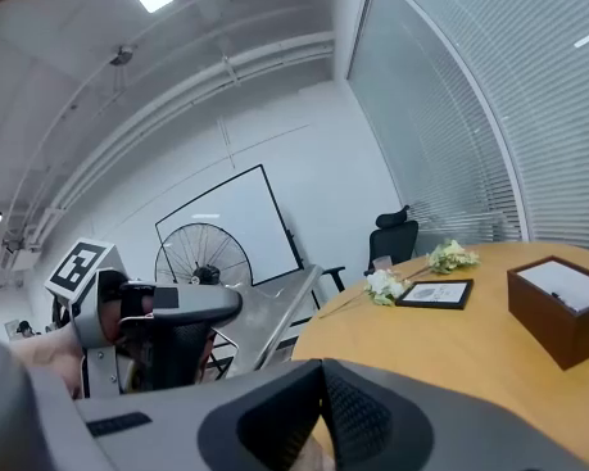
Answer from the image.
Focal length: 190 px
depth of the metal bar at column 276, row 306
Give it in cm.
around 18.4 centimetres
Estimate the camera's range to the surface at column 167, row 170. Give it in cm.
around 210.3 centimetres
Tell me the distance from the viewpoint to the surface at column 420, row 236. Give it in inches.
around 54.4 inches
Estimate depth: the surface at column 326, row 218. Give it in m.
around 1.791 metres
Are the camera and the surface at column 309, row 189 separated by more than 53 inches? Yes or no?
yes
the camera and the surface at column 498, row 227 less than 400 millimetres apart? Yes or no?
no
